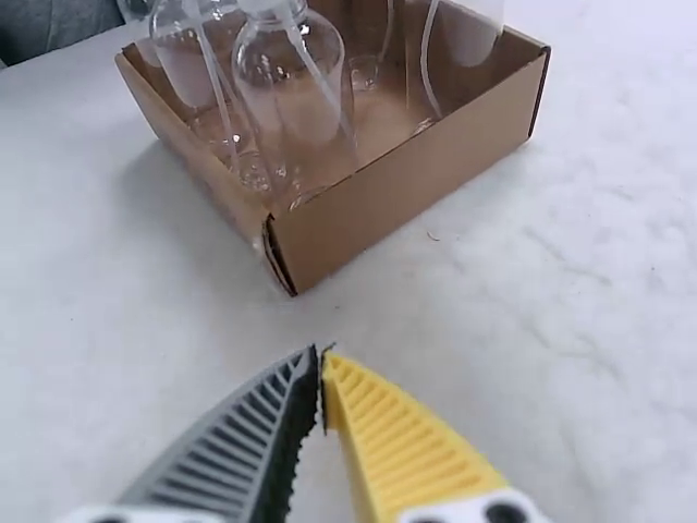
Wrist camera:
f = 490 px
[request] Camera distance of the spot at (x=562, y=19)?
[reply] 32.1 cm
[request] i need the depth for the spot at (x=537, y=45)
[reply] 21.7 cm
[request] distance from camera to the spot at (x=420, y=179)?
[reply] 21.9 cm
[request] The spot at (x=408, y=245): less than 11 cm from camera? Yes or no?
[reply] no
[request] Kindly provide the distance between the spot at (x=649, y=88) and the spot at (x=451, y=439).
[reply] 26.6 cm
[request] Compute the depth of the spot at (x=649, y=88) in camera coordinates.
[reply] 27.4 cm
